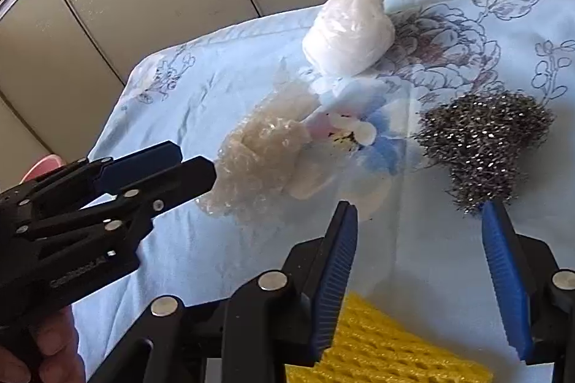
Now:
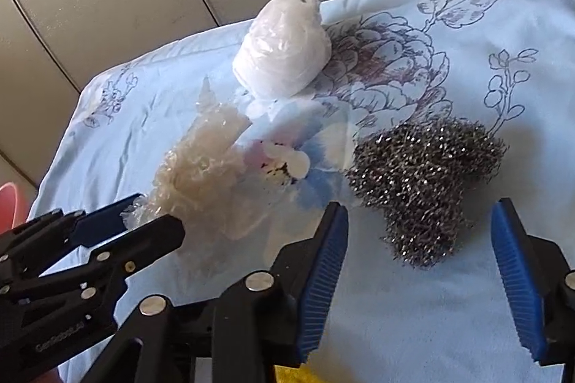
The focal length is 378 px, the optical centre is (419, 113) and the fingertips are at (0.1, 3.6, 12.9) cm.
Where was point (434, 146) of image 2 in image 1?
[498, 109]
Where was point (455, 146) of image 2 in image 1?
[514, 111]
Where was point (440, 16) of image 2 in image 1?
[492, 9]
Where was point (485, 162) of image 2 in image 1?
[537, 128]
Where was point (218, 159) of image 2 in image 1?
[283, 123]
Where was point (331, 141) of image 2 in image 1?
[395, 114]
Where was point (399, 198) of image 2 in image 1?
[469, 150]
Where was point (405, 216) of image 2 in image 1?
[474, 166]
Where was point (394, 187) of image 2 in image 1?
[463, 143]
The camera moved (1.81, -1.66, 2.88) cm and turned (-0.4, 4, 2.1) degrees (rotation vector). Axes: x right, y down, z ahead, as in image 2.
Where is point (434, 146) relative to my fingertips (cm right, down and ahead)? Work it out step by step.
In image 1: (498, 109)
Lens distortion: small
With the camera's turn undone = (498, 109) rotated by (0.4, -4, -2.1) degrees = (471, 104)
Parallax in y = 104 − 146 = -42 px
Pixels from centre = 104 − 113 = -9 px
Depth = (focal length × move down − pixels from centre × move ahead) / parallax = (378 × (-1.66) − (-9) × 2.88) / (-42) = (-627.48 − (-25.92)) / (-42) = -601.56 / (-42) = 14.3 cm
Right of the camera = (x − centre x) × depth / focal length = (434 − 419) × 14.3 / 378 = 0.6 cm
Down from the camera = (y − centre y) × depth / focal length = (146 − 113) × 14.3 / 378 = 1.2 cm
From the fingertips = (right, down, depth) − fingertips = (0.6, 1.2, 14.3) − (0.1, 3.6, 12.9) = (0.5, -2.4, 1.4) cm
Is that point where the fingertips would close? no
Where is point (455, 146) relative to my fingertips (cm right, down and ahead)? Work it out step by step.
In image 1: (514, 111)
Lens distortion: small
With the camera's turn undone = (514, 111) rotated by (0.4, -4, -2.1) degrees = (486, 105)
Parallax in y = 105 − 146 = -41 px
Pixels from centre = 105 − 113 = -8 px
Depth = (focal length × move down − pixels from centre × move ahead) / parallax = (378 × (-1.66) − (-8) × 2.88) / (-41) = (-627.48 − (-23.04)) / (-41) = -604.44 / (-41) = 14.7 cm
Right of the camera = (x − centre x) × depth / focal length = (455 − 419) × 14.7 / 378 = 1.4 cm
Down from the camera = (y − centre y) × depth / focal length = (146 − 113) × 14.7 / 378 = 1.3 cm
From the fingertips = (right, down, depth) − fingertips = (1.4, 1.3, 14.7) − (0.1, 3.6, 12.9) = (1.3, -2.3, 1.8) cm
Is that point where the fingertips would close? no
